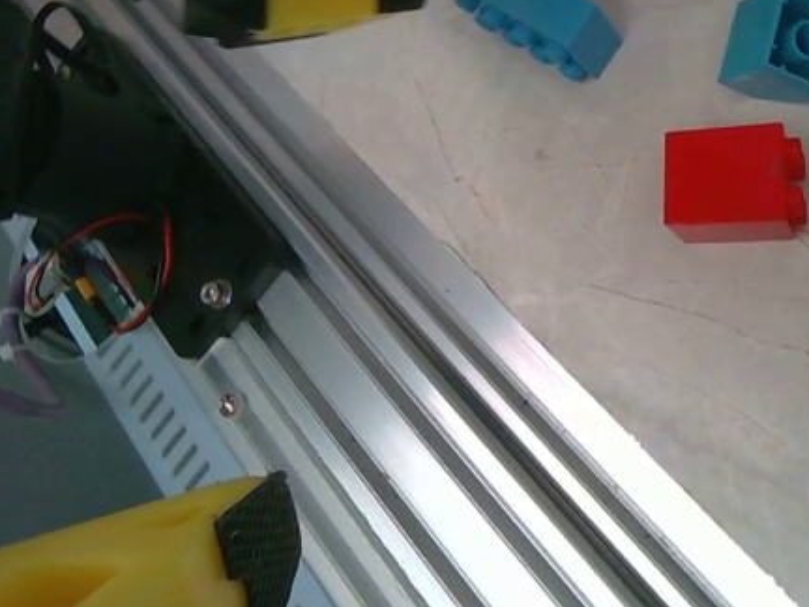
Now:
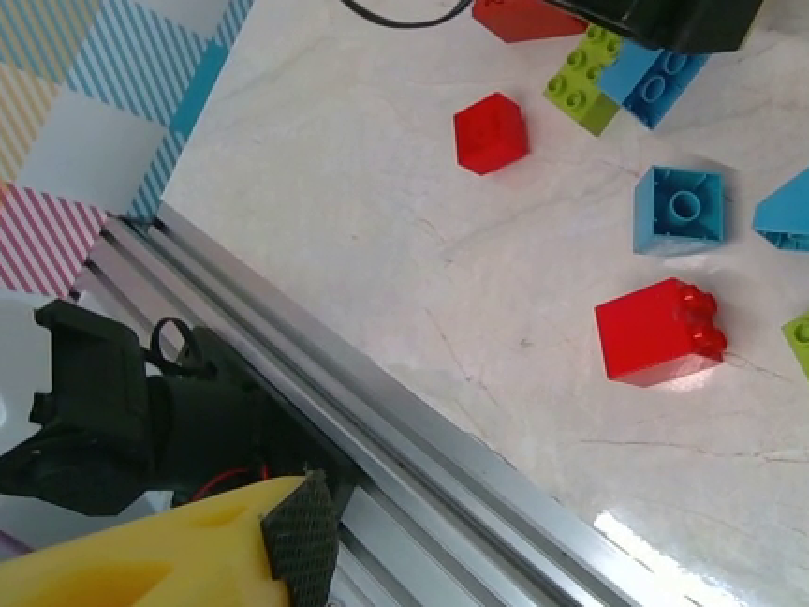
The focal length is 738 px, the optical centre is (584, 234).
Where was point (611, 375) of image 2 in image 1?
[668, 221]
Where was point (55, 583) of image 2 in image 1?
on the gripper
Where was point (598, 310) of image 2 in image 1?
[669, 137]
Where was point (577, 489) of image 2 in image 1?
[572, 339]
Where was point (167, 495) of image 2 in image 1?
[28, 222]
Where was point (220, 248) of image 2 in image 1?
out of view
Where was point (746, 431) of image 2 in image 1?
[802, 324]
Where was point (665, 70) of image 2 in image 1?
out of view
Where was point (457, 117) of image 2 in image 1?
out of view
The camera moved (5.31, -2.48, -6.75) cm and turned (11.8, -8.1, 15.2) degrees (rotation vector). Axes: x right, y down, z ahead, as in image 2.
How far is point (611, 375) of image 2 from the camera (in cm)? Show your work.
Same point in image 1: (668, 221)
Lens distortion: small
With the camera's turn undone = (668, 221) rotated by (-11.8, 8.1, -15.2) degrees = (791, 338)
Parallax in x = 791 - 611 = 180 px
Pixels from centre = 791 - 584 = 207 px
Depth = (focal length × move right - pixels from centre × move ahead) / parallax = (738 × 5.31 - 207 × (-6.75)) / 180 = (3918.78 - (-1397.25)) / 180 = 5316.03 / 180 = 29.5 cm
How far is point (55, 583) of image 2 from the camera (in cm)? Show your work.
Same point in image 1: it moves with the camera, so can't triangulate
Depth ≈ 6.6 cm
